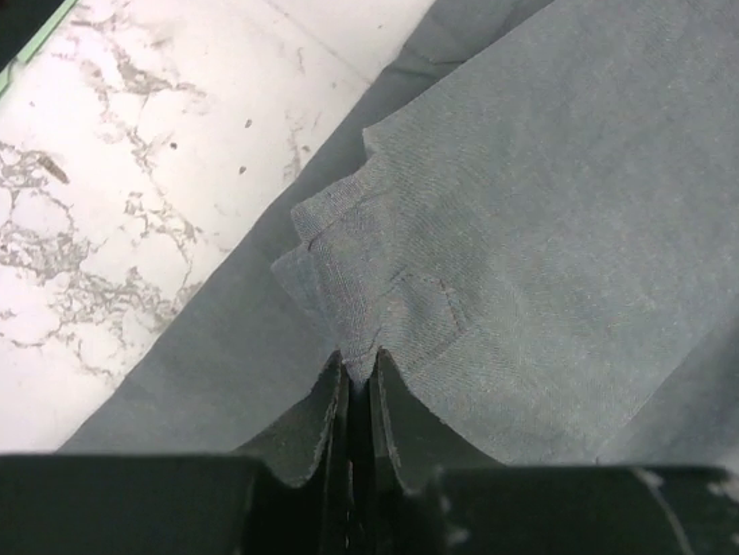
- How far off is the point at (150, 330) from the point at (424, 183)? Answer in mm. Just the number.
= 151
- distance from camera to the point at (595, 460)? Answer in mm. Just the number.
= 232
- What's the depth of the point at (469, 132) in this frame? Answer in mm. Just the number.
= 227
- The point at (424, 183) vs the point at (108, 196): is the first one farther from the camera? Return a boolean.
= false
- What is the Euclidean distance between the point at (544, 26) and the point at (595, 460)? Answer in mm. Just the number.
= 193
- Give an estimate of the distance between the point at (108, 196) and the point at (411, 11). Answer in mm. Just the number.
= 174
- i need the depth for the point at (411, 11)
Answer in mm. Just the number.
= 257
